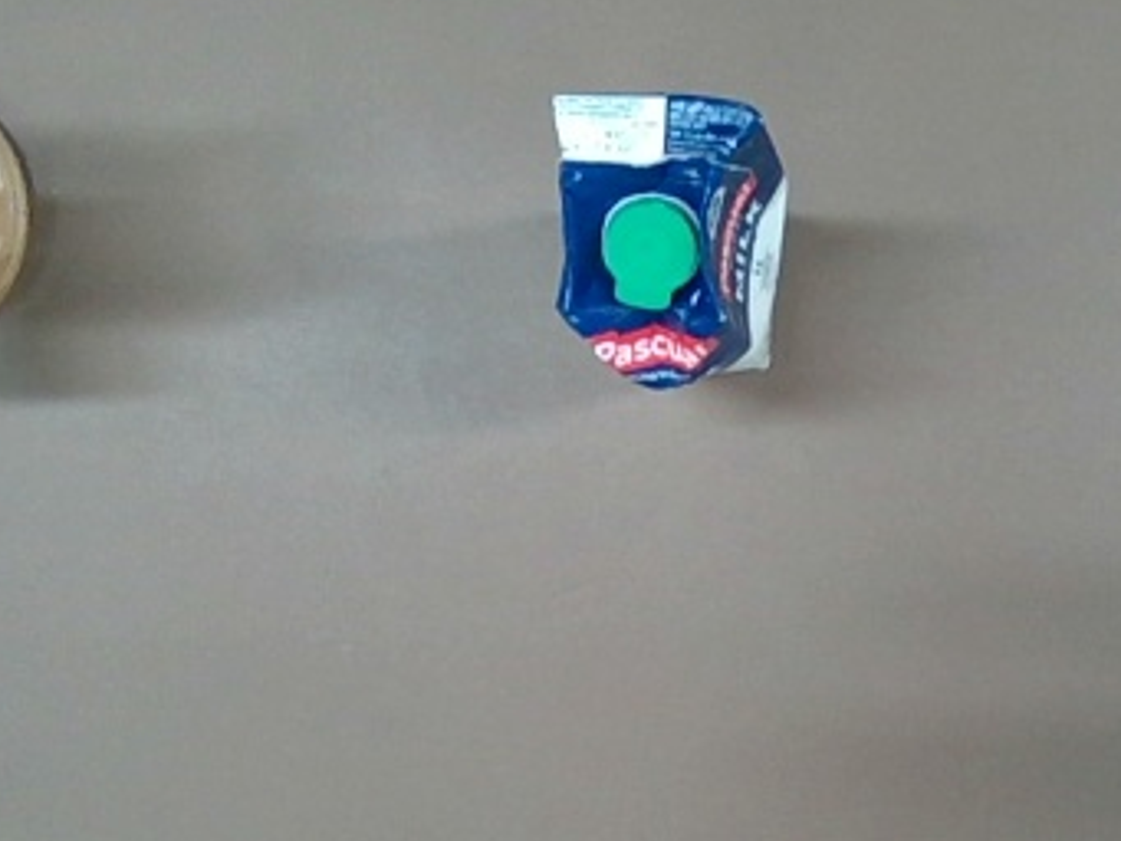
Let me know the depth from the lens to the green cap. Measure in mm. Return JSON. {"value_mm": 413}
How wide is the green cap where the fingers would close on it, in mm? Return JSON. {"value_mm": 32}
